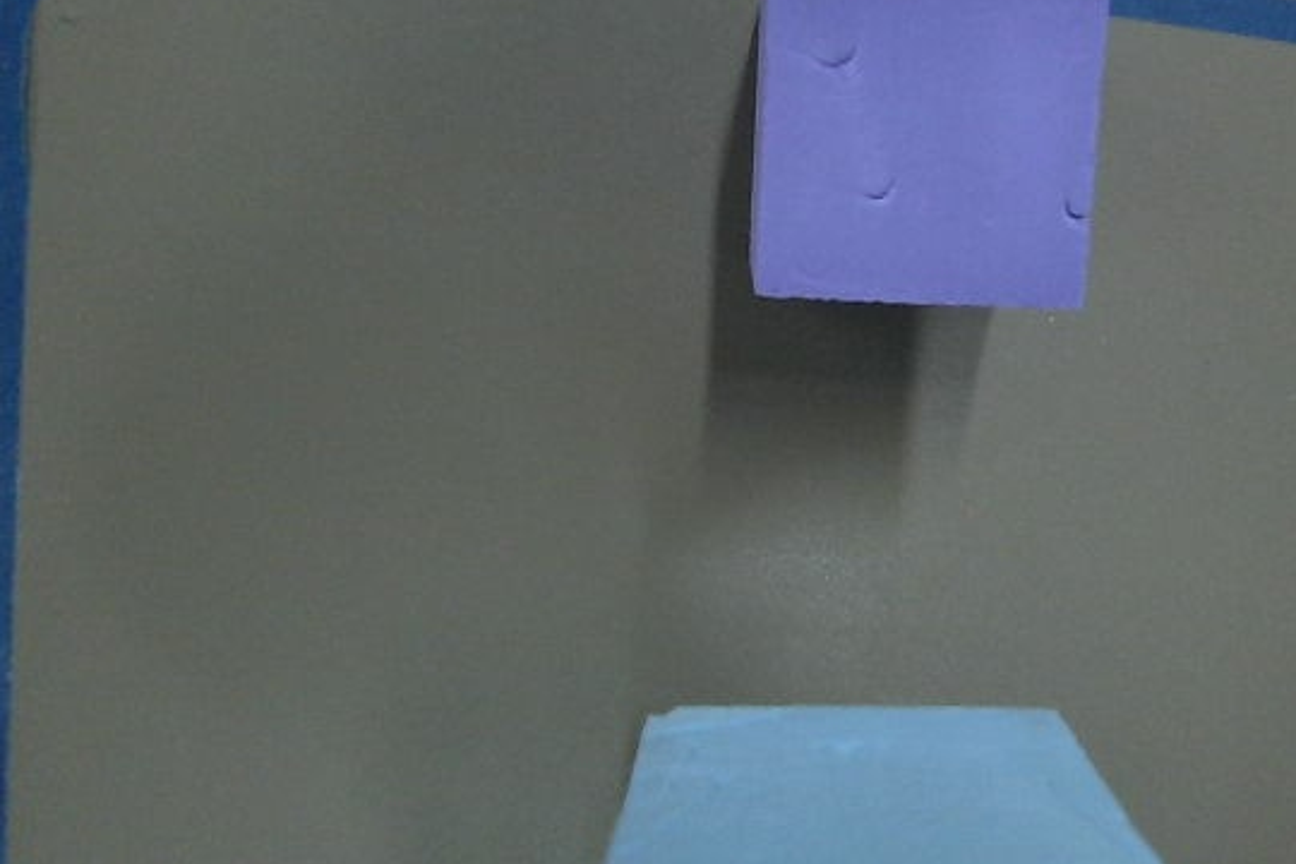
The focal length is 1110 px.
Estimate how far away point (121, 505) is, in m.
0.252
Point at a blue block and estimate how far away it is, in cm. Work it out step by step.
Position in the image: (798, 812)
Endpoints: (622, 814), (1124, 814)
Size in pixels = 1124 - 622 = 502 px
Real size ≈ 7.1 cm
Depth = focal length × real size / size in pixels = 1110 × 7.1 / 502 = 15.7 cm
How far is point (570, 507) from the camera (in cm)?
25.9
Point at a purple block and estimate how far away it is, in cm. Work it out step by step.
Position in the image: (925, 92)
Endpoints: (757, 125), (1093, 145)
Size in pixels = √((1093 - 757)² + (145 - 125)²) = 337 px
Real size ≈ 5.8 cm
Depth = focal length × real size / size in pixels = 1110 × 5.8 / 337 = 19.1 cm
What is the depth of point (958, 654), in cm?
27.4
